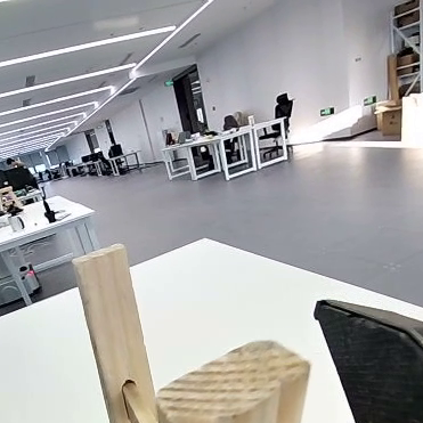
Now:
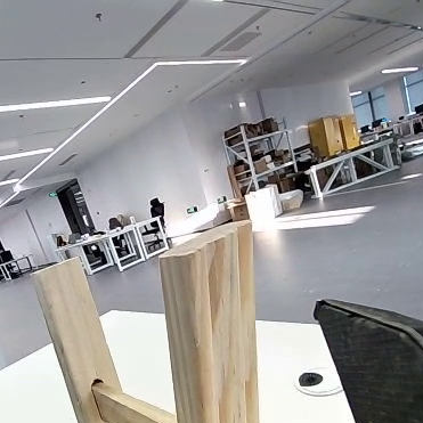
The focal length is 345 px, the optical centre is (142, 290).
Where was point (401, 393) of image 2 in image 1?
on the gripper
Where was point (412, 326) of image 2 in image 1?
on the gripper
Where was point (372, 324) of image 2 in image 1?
on the gripper
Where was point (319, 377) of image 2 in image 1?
out of view
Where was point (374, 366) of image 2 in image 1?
on the gripper
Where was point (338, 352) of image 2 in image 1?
on the gripper
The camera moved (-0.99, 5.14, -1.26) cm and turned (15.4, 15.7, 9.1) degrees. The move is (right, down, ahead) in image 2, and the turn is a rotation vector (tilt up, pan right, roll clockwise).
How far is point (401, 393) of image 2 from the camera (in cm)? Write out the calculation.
Same point in image 1: it moves with the camera, so can't triangulate
Depth by eye ≈ 6.6 cm
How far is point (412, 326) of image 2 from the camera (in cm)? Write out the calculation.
Same point in image 1: it moves with the camera, so can't triangulate
Depth by eye ≈ 6.7 cm
